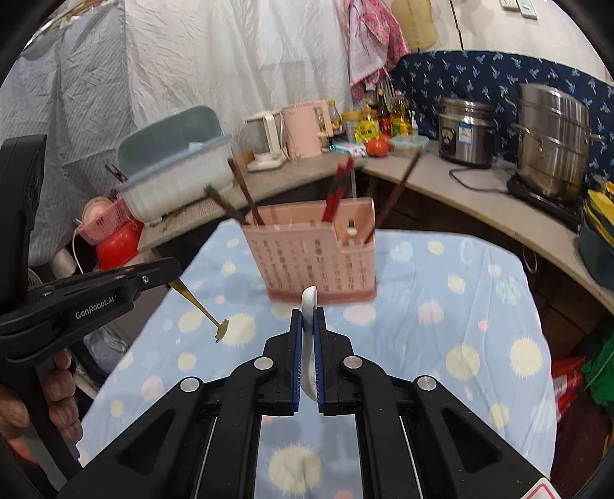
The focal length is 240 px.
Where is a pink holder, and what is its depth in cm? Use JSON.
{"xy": [299, 251], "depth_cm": 32.9}
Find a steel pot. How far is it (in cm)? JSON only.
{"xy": [467, 127], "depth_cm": 61.5}
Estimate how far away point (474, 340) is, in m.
0.259
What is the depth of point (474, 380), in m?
0.214
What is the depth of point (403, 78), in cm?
98.1
